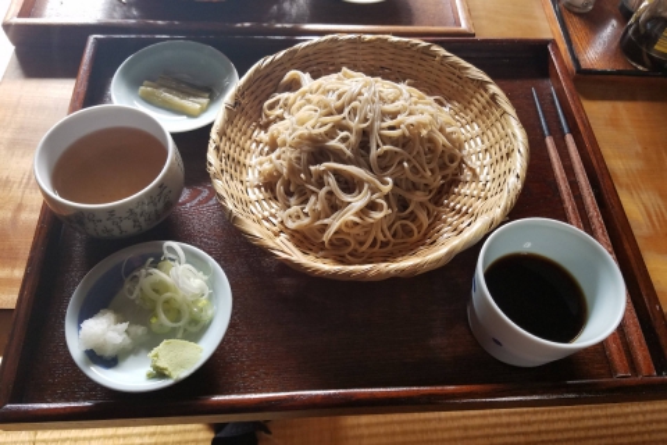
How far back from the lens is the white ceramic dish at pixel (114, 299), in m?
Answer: 0.384 m.
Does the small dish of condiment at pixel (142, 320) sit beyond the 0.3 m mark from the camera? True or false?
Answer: True.
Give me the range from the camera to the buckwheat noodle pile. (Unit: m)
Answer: 0.454 m.
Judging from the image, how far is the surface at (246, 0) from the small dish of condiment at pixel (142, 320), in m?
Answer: 0.328 m.
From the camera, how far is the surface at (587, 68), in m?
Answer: 0.563 m.
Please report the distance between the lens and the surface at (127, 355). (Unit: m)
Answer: 0.364 m.
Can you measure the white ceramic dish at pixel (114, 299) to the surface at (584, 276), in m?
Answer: 0.279 m.
